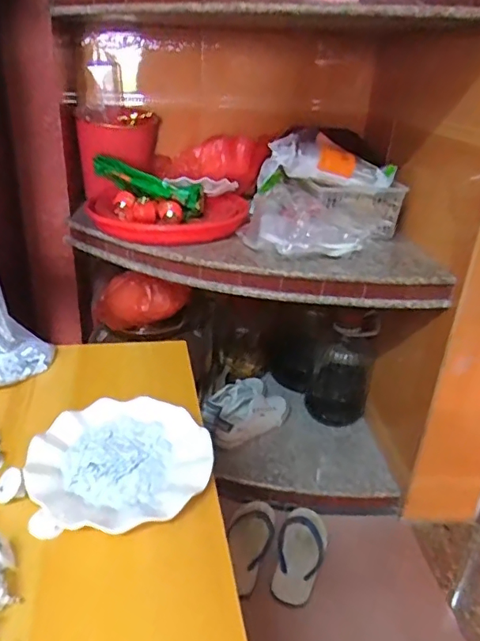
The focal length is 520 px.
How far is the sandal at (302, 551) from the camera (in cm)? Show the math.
Opposite edges: (309, 509), (288, 606)
Actual span ≈ 20.8 cm
Span in pixels = √((309 - 288)² + (606 - 509)²) = 99 px
Depth = focal length · actual span / span in pixels = 520 · 20.8 / 99 = 109.3 cm
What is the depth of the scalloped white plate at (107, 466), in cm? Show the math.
Opposite edges: (22, 468), (212, 466)
Actual span ≈ 19.6 cm
Span in pixels = √((212 - 22)² + (468 - 466)²) = 190 px
Depth = focal length · actual span / span in pixels = 520 · 19.6 / 190 = 53.6 cm
